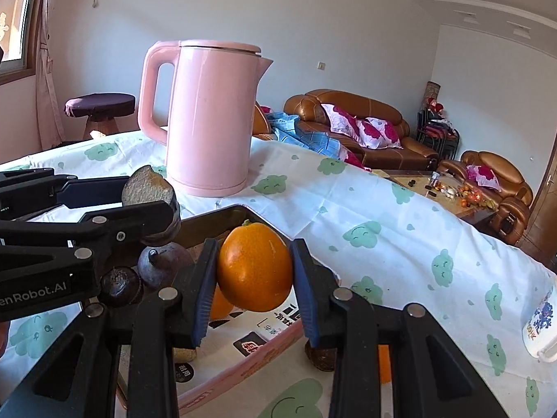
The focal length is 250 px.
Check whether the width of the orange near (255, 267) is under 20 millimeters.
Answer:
No.
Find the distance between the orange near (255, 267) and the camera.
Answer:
97 millimeters, roughly.
